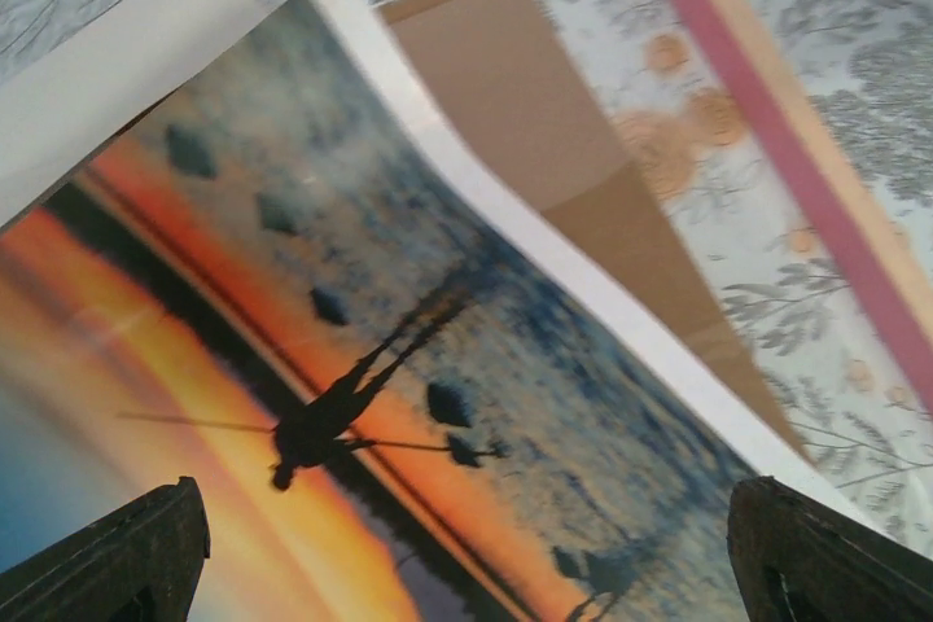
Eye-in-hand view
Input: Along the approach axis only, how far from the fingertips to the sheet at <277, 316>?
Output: approx. 11.9 cm
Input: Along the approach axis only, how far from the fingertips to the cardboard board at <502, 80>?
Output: approx. 19.8 cm
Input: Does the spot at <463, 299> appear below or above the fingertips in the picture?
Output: above
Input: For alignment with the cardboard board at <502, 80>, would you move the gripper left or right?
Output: right
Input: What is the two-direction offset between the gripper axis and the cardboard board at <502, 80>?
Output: 1.7 cm right / 5.8 cm up
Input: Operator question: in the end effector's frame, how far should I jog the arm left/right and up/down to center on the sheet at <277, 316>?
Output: 7.0 cm left / 2.1 cm down
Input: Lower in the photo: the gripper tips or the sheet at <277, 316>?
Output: the gripper tips
